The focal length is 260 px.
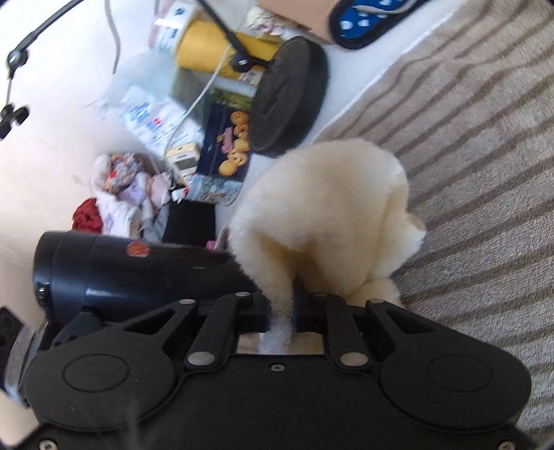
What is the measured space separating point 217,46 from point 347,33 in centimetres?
19.7

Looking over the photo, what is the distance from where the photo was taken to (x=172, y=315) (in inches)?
3.07

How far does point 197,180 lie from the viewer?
1.266ft

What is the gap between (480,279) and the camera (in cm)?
9.1

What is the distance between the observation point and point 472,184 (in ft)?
0.328

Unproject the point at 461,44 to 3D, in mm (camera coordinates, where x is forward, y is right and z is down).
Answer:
(95, 109, -107)

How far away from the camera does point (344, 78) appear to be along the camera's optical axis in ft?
0.669

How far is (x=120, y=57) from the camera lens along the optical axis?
34.5 centimetres

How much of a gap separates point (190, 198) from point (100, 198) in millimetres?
290

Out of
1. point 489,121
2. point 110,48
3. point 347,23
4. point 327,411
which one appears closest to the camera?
point 327,411

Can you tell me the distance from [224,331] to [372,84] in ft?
0.635

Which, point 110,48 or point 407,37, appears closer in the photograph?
point 407,37

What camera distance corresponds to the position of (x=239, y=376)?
51mm

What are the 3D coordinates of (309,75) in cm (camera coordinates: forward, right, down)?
(21.7, 2.9, -14.2)

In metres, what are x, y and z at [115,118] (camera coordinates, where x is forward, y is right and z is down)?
(0.496, -0.397, -0.256)

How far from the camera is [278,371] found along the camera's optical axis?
0.053m

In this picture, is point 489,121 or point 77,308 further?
point 77,308

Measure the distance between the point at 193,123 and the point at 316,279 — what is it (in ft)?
1.013

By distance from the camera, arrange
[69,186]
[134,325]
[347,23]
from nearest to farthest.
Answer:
[134,325], [347,23], [69,186]

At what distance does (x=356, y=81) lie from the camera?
7.45 inches

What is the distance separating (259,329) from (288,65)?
10.77 inches

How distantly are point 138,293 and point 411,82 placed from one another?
210 mm

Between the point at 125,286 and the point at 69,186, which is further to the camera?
the point at 69,186
